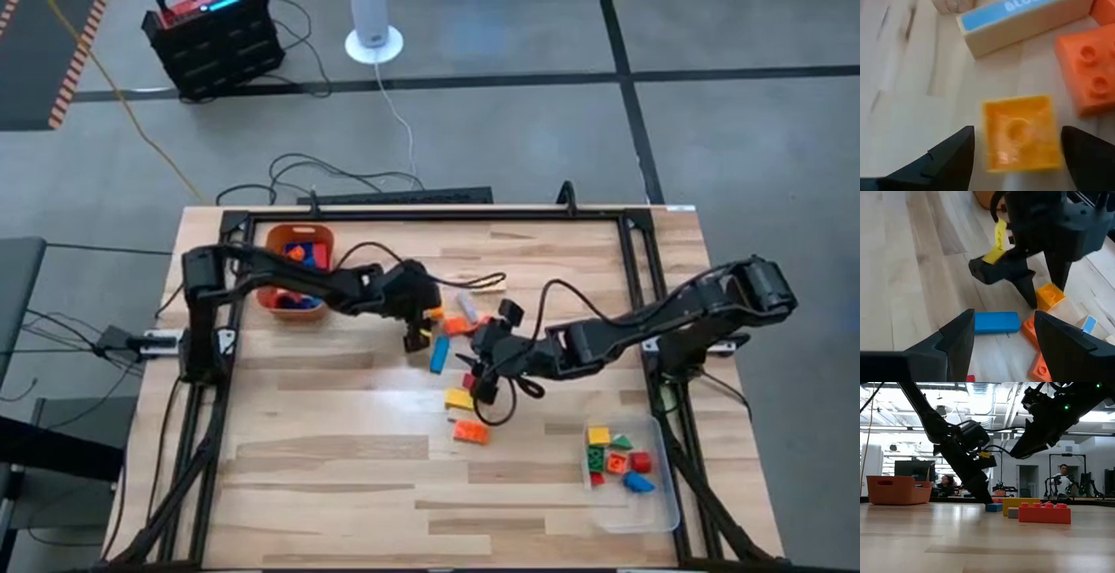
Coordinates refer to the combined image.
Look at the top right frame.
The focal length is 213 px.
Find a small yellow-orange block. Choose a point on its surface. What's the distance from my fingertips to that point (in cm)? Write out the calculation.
Where the fingertips would meet: pixel (1018, 136), depth ≈ 11.0 cm
Small yellow-orange block: pixel (1020, 132), depth ≈ 9.1 cm
Forward = object depth − fingertip depth = 9.1 − 11.0 = -1.9 cm
Right of the fingertips ≈ -0.1 cm
Down from the fingertips ≈ -0.5 cm
Straight-line distance = √(forward² + right² + down²) = √((-1.9)² + (-0.1)² + (-0.5)²) = 2.0 cm
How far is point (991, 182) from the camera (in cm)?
10.7
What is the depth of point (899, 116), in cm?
12.4
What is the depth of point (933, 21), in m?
0.142
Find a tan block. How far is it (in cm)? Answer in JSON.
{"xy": [1026, 14], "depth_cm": 11.0}
